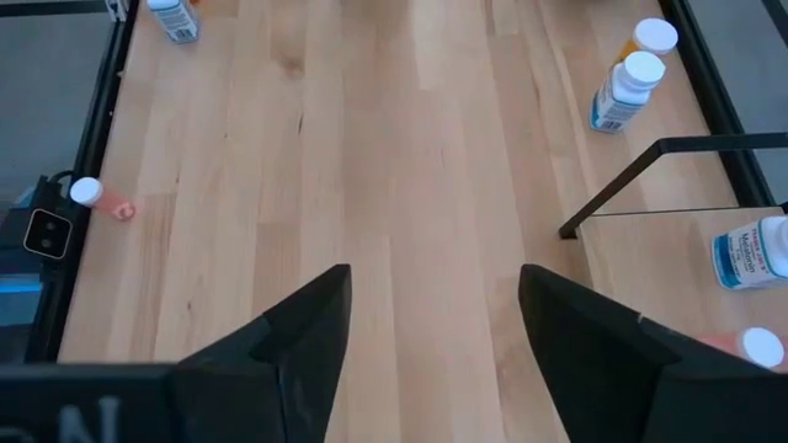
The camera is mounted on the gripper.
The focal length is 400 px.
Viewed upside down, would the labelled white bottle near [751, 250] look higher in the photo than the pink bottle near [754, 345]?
no
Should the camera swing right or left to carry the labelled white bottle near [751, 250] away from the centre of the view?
left
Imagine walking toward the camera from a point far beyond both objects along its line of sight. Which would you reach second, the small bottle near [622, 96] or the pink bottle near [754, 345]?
the pink bottle
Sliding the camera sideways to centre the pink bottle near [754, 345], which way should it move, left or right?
right
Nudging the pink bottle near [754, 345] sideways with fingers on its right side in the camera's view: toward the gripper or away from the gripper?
toward the gripper
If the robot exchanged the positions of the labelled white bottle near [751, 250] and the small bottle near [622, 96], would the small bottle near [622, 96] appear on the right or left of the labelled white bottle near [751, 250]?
right
